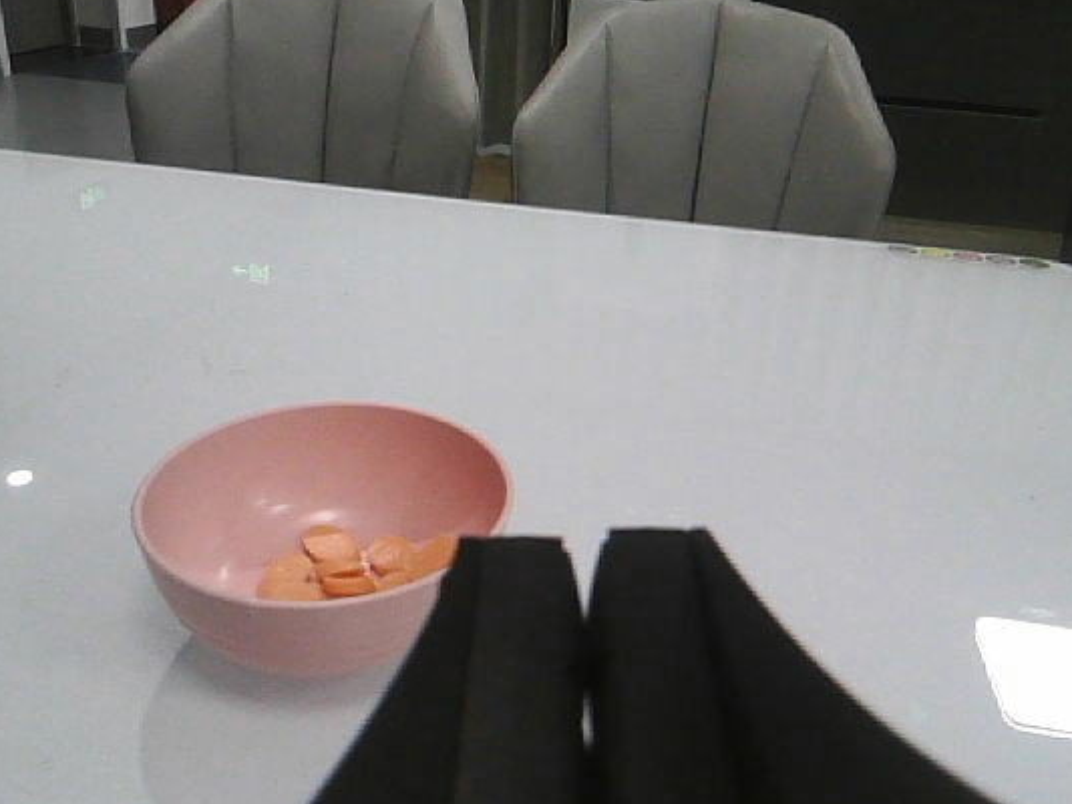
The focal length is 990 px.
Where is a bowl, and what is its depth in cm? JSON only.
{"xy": [230, 501], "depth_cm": 40.1}
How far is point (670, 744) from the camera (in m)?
0.084
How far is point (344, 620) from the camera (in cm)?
31.6
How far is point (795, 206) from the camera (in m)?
1.272
